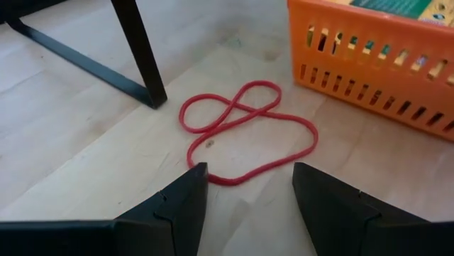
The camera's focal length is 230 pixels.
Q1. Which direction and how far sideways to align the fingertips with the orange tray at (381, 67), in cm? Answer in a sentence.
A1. The side-to-side move that centers the gripper on the orange tray at (381, 67) is 6.1cm right.

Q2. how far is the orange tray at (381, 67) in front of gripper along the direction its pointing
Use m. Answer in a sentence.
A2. The orange tray at (381, 67) lies ahead of the gripper tips, along the gripper axis, by 0.013m.

